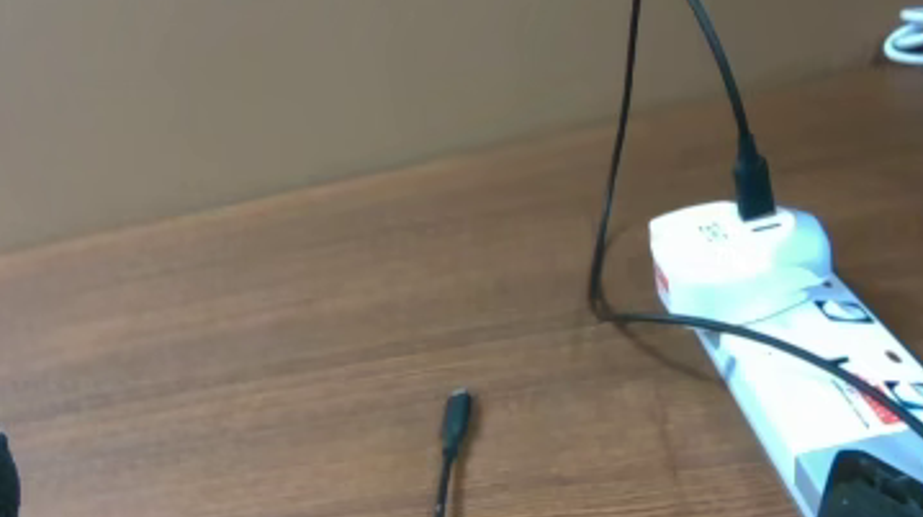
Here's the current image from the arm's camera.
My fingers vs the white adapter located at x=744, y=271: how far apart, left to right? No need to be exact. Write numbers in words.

right thirteen centimetres

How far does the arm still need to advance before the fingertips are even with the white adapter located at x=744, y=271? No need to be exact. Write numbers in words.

twenty-two centimetres

